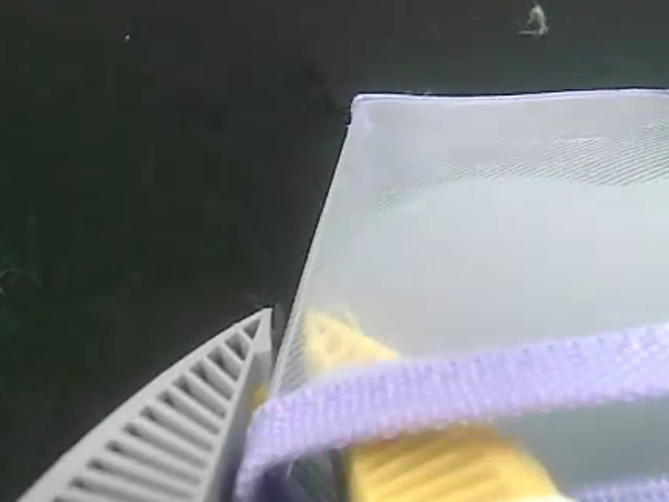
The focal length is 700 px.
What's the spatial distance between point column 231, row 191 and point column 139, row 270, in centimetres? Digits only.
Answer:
4.6
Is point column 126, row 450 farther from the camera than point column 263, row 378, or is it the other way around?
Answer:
point column 263, row 378
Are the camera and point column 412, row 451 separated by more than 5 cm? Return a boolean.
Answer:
True
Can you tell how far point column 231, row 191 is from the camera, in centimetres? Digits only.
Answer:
26.4
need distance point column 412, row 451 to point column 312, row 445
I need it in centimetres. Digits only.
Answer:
1.4
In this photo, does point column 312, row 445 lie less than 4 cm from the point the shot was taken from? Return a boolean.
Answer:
False
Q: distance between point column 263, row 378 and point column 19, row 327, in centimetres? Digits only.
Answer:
14.0
